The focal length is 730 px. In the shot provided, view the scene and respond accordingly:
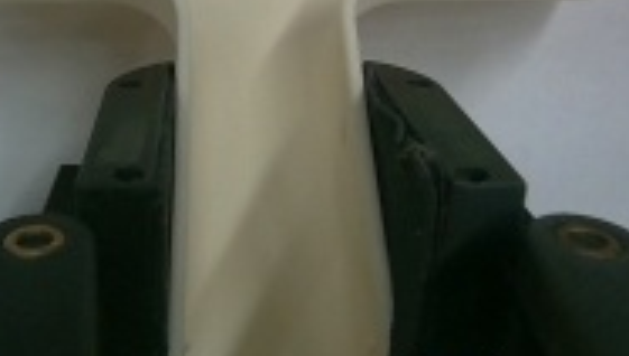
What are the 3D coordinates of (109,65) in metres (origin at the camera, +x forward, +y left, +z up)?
(0.149, 0.043, 0.024)

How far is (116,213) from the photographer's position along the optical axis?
2.63 inches

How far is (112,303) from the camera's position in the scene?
0.222ft

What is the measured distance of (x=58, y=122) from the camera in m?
0.145

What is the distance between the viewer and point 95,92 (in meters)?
0.147

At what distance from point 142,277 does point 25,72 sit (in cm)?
9.6

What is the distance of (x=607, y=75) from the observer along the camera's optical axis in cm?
16.0

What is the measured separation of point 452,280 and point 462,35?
97 millimetres

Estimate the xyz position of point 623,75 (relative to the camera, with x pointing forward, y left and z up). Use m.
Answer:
(0.161, -0.063, 0.022)

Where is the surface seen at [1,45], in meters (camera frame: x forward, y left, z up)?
(0.147, 0.067, 0.028)

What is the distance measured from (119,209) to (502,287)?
3.7cm

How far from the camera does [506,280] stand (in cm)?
7.3

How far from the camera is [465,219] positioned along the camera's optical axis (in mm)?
70

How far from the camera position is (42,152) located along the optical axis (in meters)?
0.143

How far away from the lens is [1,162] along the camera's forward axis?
0.465 ft
